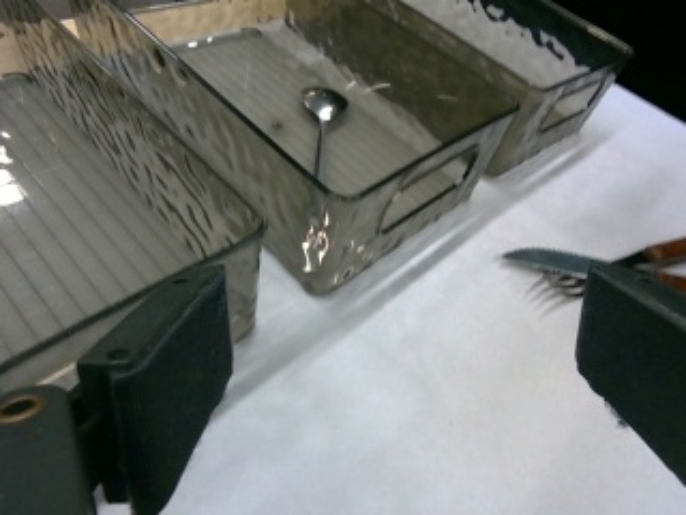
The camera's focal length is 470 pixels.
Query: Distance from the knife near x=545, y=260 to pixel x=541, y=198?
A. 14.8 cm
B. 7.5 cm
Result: B.
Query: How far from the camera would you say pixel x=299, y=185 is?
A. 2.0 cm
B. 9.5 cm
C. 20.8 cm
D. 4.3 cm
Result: C.
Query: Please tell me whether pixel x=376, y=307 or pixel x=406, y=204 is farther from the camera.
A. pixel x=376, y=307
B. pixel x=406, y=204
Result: B.
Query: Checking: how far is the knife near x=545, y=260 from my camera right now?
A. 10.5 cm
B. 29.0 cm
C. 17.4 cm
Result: B.
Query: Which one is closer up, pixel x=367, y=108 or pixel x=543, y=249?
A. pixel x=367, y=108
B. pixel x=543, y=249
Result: B.
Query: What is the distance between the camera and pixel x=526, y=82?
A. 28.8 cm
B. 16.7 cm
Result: A.
